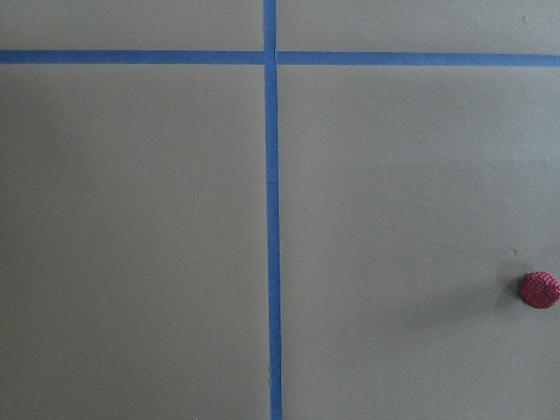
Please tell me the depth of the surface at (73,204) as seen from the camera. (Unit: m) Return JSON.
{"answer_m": 0.319}
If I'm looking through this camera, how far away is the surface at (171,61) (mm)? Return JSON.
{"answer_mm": 314}
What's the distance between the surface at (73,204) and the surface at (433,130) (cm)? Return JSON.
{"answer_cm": 28.8}
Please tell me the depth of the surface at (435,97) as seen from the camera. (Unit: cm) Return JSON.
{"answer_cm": 33.4}
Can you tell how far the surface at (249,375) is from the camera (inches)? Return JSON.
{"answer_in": 13.5}
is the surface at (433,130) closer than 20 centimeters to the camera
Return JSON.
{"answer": false}
